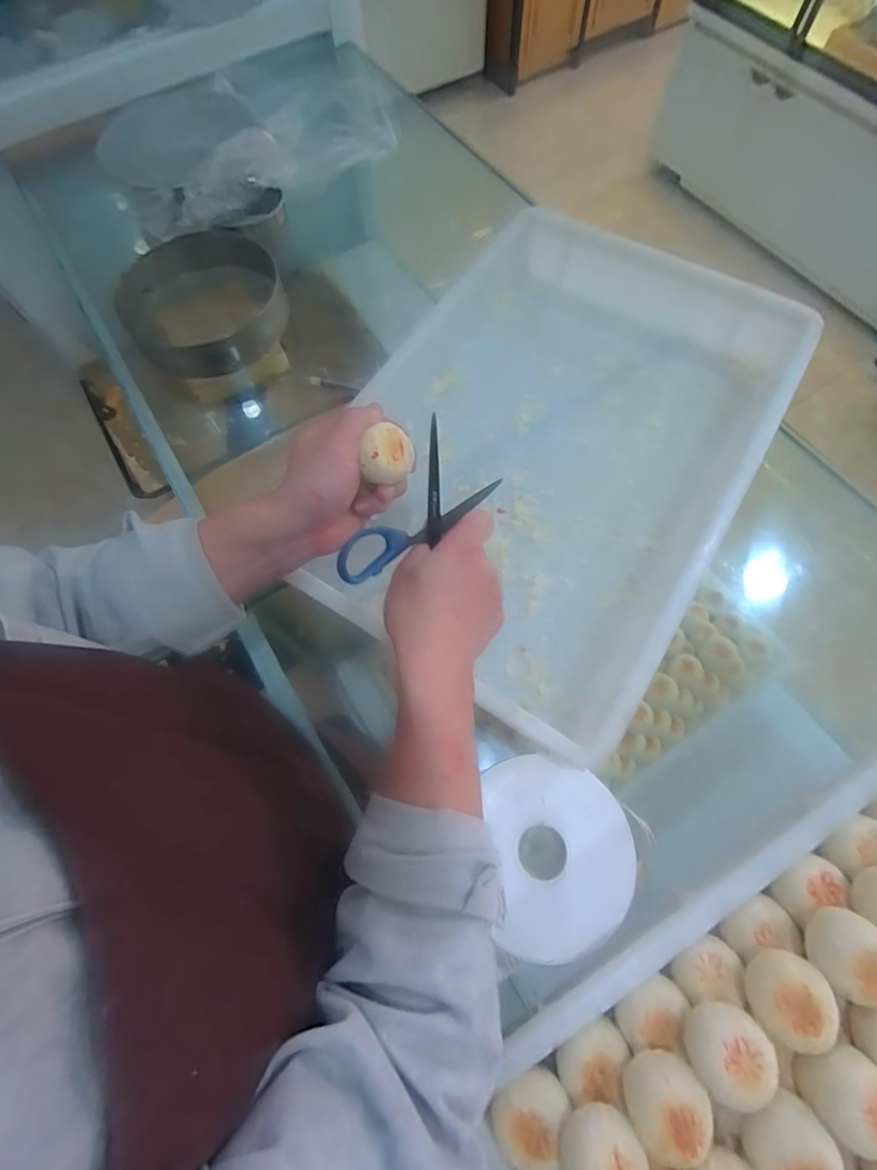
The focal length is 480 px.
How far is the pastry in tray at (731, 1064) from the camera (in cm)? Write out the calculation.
Endpoints: (698, 1004), (765, 1107)
Physical size ~ 7.3 cm
Size in the image = sqrt((765 - 698)**2 + (1107 - 1004)**2) = 123 px
Distance from the camera = focal length * physical size / size in the image = 480 * 7.3 / 123 = 28.5 cm
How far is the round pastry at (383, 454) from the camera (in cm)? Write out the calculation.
Endpoints: (386, 420), (386, 487)
Physical size ~ 5.1 cm
Size in the image = 487 - 420 = 67 px
Distance from the camera = focal length * physical size / size in the image = 480 * 5.1 / 67 = 36.5 cm
